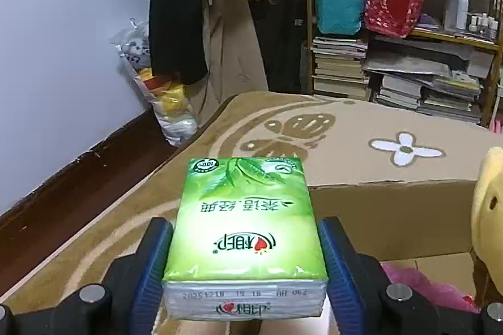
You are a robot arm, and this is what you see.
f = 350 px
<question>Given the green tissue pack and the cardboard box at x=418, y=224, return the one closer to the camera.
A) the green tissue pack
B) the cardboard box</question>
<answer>A</answer>
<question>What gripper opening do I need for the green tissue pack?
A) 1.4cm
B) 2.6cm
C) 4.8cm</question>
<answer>C</answer>
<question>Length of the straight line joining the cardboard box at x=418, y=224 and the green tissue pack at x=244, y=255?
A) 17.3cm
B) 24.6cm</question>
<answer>B</answer>
